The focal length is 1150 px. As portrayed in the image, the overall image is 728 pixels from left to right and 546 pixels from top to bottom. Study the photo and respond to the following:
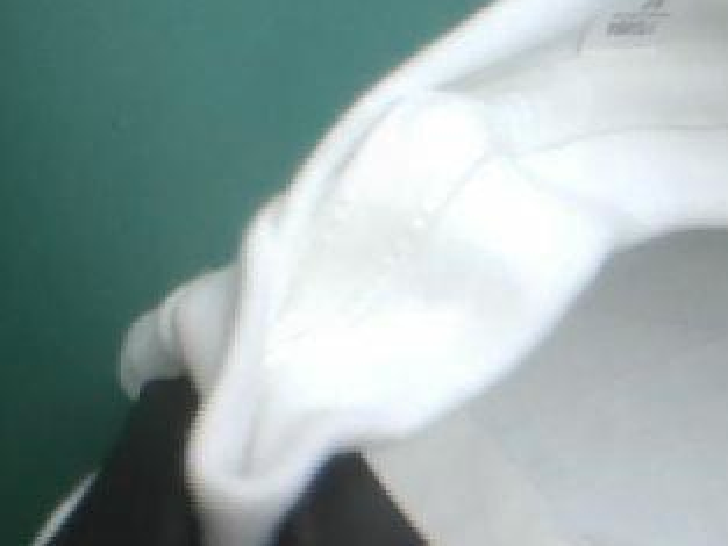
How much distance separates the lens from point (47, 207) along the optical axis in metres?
0.286

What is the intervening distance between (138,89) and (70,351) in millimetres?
71

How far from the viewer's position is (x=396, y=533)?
89 mm

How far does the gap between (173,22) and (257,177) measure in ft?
0.162

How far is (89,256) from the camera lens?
0.935 feet

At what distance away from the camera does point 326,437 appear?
103 mm

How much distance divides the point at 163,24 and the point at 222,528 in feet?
0.740

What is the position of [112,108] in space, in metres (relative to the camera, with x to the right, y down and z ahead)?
(-0.065, -0.043, 0.294)

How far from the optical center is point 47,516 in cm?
26.7

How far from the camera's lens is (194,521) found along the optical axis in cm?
9.2

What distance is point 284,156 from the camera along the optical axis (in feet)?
0.969

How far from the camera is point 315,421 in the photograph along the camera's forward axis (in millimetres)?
105

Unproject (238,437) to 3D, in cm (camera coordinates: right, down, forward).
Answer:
(-1.1, 1.4, 9.9)

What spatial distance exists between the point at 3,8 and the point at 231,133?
7.1cm

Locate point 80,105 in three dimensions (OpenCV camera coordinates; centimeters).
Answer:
(-7.4, -4.4, 29.3)

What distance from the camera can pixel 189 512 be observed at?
0.299 feet

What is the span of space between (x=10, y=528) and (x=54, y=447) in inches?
0.80
